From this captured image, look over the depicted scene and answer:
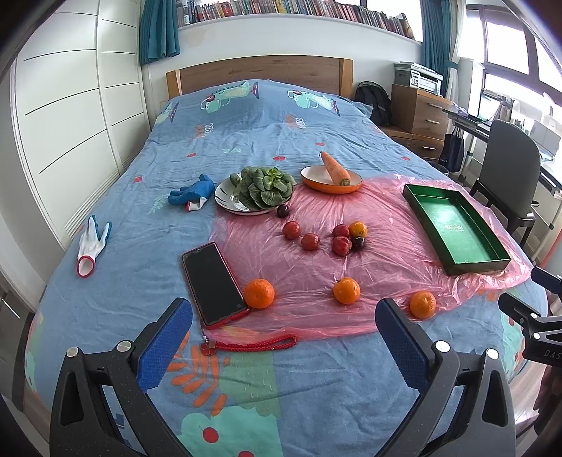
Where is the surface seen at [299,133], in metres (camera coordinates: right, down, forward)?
(0.082, -0.498, 0.952)

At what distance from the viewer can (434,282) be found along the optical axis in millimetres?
309

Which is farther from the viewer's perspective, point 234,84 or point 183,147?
point 234,84

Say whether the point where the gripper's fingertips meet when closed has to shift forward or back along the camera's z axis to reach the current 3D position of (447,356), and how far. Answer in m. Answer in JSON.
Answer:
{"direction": "back", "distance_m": 0.077}

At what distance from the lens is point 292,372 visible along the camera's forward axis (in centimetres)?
23.3

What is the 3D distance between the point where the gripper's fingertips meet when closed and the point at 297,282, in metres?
0.21

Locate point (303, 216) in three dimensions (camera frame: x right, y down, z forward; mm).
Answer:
(45, -43, 448)

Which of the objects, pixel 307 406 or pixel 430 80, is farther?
pixel 430 80

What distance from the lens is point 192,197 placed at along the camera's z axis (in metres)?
0.47

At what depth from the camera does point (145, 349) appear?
6.4cm

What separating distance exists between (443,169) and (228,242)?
1786 millimetres

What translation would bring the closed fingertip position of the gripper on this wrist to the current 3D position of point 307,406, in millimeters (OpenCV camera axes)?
(31, 167, 69)

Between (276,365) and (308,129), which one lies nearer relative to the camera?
(276,365)

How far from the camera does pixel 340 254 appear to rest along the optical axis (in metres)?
0.37

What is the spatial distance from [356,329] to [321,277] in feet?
0.34

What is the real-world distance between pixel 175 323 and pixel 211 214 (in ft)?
1.33

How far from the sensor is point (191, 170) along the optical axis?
668 mm

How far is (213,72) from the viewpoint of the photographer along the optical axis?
1294mm

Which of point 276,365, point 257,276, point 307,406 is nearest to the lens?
point 307,406

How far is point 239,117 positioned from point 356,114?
811mm

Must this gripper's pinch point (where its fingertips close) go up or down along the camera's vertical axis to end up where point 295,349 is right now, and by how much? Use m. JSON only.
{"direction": "down", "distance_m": 0.113}

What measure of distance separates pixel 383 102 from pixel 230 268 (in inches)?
75.12

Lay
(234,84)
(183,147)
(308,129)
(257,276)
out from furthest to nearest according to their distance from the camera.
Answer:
(234,84)
(308,129)
(183,147)
(257,276)

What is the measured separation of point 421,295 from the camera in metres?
0.27

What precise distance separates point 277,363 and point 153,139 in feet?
4.33

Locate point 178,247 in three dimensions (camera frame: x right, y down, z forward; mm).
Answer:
(-206, 20, 396)

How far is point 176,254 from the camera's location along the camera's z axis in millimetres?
382
